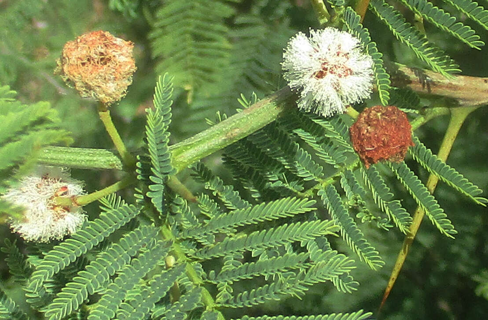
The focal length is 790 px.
the white flower at (327, 70) distance from viewpoint: 108 millimetres
distance from camera to the point at (3, 176): 97 millimetres
the point at (165, 177) depth from viewpoint: 106 millimetres
distance camera to the point at (458, 159): 161 millimetres
depth of the point at (419, 4): 111 millimetres
the point at (165, 177) ↔ the white flower at (327, 70) distance: 26 millimetres
